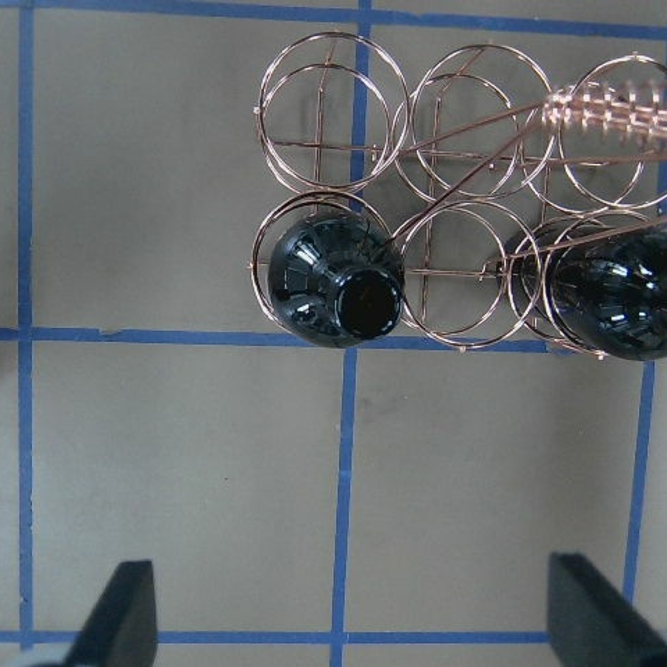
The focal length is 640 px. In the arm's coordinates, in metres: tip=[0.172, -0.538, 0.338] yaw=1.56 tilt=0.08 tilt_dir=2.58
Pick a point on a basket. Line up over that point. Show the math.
Basket: pixel (463, 167)
Going straight down, the gripper lands at: (298, 399)
Gap right in the picture ≈ 0.126 m
Gap up in the picture ≈ 0.173 m
Picture right, in the arm's axes = (cos(yaw), sin(yaw)) = (cos(1.56), sin(1.56)) = (0.011, 1.000)
Picture up, in the arm's axes = (-sin(yaw), cos(yaw)) = (-1.000, 0.011)
Move = gap right × picture right + gap up × picture up = 0.126 × (0.011, 1.000) + 0.173 × (-1.000, 0.011) = (-0.172, 0.128) m
New position = tip + move = (0.172, -0.538) + (-0.172, 0.128) = (0.000, -0.410) m
Distance to move = √((-0.172)² + 0.128²) = 0.214 m
Lined up to begin with (within 0.02 m)? 0.214 ≥ 0.02, so no
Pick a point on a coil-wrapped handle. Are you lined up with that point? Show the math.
Coil-wrapped handle: pixel (644, 117)
Going straight down, the gripper lands at: (298, 399)
Gap right in the picture ≈ 0.080 m
Gap up in the picture ≈ 0.114 m
Picture right, in the arm's axes = (cos(yaw), sin(yaw)) = (cos(1.56), sin(1.56)) = (0.011, 1.000)
Picture up, in the arm's axes = (-sin(yaw), cos(yaw)) = (-1.000, 0.011)
Move = gap right × picture right + gap up × picture up = 0.080 × (0.011, 1.000) + 0.114 × (-1.000, 0.011) = (-0.113, 0.081) m
New position = tip + move = (0.172, -0.538) + (-0.113, 0.081) = (0.059, -0.457) m
Distance to move = √((-0.113)² + 0.081²) = 0.139 m
Lined up (within 0.02 m)? 0.139 ≥ 0.02, so no
